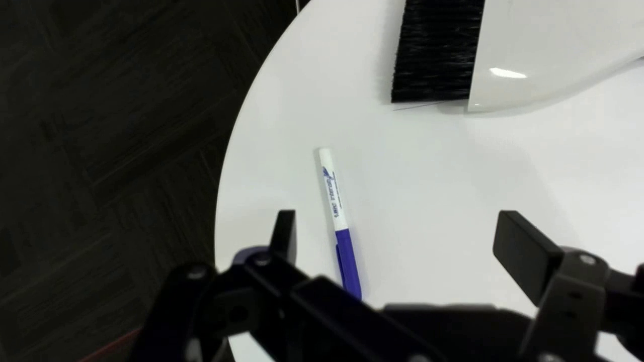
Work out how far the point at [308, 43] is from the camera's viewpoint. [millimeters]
around 343 mm
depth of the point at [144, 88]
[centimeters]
around 120.6 cm
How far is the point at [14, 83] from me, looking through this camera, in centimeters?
around 132.8 cm
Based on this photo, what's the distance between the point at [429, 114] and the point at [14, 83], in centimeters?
around 160.0 cm
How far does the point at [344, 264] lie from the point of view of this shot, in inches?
around 12.7 in
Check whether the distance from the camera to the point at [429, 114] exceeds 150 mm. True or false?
true
